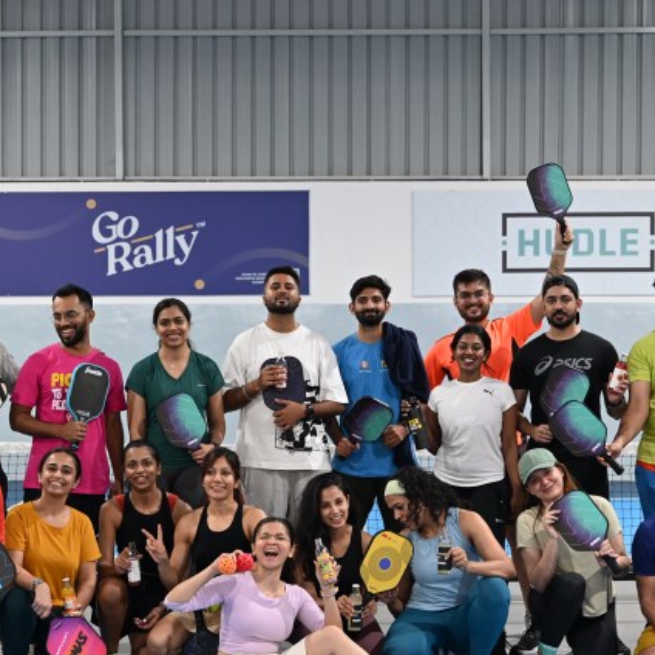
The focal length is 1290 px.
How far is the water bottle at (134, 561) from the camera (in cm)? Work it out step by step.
Opposite edges: (134, 542), (134, 585)
Real size ≈ 22.4 cm
Size in the image = 585 - 542 = 43 px
Distance from the camera = focal length · real size / size in the image = 1290 · 22.4 / 43 = 672.0 cm
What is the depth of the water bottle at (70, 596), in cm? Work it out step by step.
Opposite edges: (67, 577), (71, 616)
Real size ≈ 19.6 cm
Size in the image = √((71 - 67)² + (616 - 577)²) = 39 px
Distance from the camera = focal length · real size / size in the image = 1290 · 19.6 / 39 = 648.3 cm
